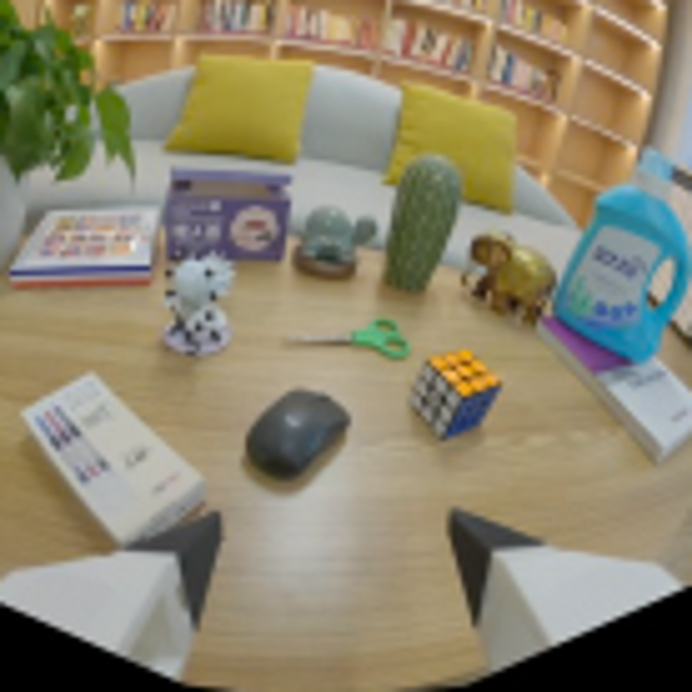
| point 57,178 depth value | 18 in |
| lens-to-grey computer mouse distance | 12 in |
| distance between the blue detergent bottle seen at 634,268 and point 92,594 | 23 in |
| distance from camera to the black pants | Not in this picture |
| Euclidean point 323,263–the purple rectangular case seen at 228,213 | 5 in |
